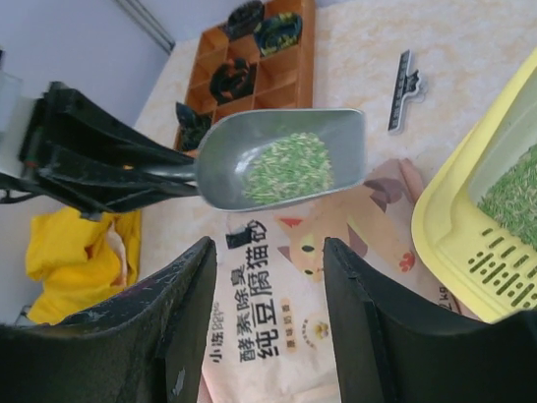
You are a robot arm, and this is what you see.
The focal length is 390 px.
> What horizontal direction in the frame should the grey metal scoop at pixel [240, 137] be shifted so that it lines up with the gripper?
right
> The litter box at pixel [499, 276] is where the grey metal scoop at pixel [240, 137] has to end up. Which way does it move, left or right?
right
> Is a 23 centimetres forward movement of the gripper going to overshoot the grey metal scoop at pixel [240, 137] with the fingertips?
yes
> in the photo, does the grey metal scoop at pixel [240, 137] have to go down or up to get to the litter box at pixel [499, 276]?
down
